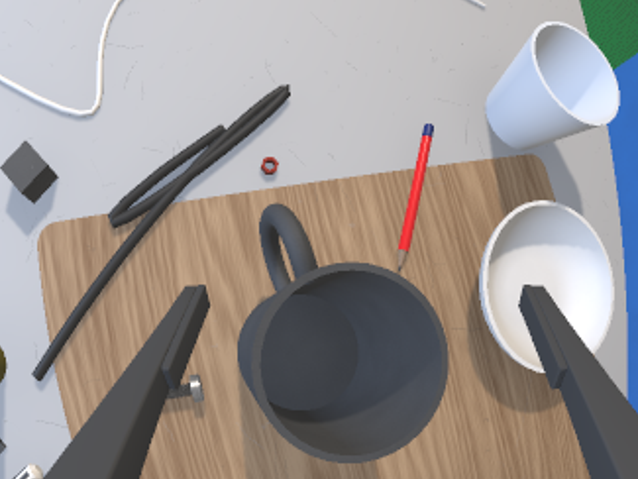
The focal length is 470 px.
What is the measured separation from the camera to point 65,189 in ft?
0.83

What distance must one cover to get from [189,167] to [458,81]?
0.21m

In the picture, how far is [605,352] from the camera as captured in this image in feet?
1.03

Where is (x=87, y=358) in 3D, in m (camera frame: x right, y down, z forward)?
(-0.131, 0.068, 0.238)

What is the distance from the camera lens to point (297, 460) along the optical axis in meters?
0.25

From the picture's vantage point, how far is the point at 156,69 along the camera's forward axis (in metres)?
0.28

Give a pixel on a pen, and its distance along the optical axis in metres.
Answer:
(415,193), 0.295 metres

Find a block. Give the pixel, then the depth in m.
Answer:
(28, 171), 0.229 m

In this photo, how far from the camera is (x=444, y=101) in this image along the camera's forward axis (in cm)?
32.5

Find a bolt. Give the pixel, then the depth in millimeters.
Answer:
[189, 389], 239 millimeters

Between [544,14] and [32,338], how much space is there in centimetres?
49.0

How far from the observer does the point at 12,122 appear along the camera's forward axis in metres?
0.25

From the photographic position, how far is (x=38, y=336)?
23.5 cm

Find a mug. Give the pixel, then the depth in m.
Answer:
(340, 354), 0.267 m

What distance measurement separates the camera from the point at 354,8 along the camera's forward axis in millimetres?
324

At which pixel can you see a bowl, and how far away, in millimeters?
[550,262], 312 millimeters

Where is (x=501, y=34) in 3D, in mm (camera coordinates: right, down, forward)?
(155, -177, 354)
